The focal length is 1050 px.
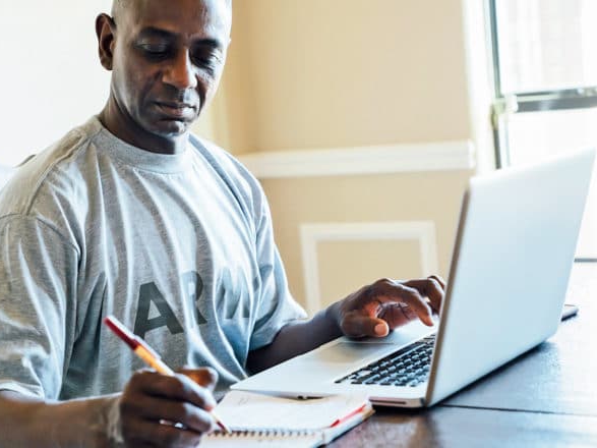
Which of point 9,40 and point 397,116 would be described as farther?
point 397,116

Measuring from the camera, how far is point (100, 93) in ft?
8.43

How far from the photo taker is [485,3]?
2967 millimetres

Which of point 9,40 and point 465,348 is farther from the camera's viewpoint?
point 9,40

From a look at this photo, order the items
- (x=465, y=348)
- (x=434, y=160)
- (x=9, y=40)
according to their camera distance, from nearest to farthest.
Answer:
(x=465, y=348) < (x=9, y=40) < (x=434, y=160)

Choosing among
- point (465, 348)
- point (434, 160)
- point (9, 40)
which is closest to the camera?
point (465, 348)

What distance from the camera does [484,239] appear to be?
109 centimetres

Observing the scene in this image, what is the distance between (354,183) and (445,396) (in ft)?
6.30

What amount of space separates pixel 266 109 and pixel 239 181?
5.01 ft

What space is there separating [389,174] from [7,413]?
6.62ft

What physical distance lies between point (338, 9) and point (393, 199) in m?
0.56

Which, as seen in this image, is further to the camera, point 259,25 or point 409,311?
point 259,25

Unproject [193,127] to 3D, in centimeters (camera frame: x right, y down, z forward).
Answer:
(-29, -26, 290)

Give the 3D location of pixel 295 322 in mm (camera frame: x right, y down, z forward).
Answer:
(-5, 157, 1688)

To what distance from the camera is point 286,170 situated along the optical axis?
3134 mm

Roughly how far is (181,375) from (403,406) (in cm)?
30

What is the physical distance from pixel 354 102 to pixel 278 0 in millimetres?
385

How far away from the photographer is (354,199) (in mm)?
3064

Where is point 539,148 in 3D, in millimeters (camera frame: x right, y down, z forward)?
(686, -216, 2986)

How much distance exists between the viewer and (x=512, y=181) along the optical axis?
110cm

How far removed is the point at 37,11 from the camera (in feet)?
7.82

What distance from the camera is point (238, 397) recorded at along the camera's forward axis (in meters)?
1.21

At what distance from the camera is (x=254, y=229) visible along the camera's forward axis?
168 centimetres
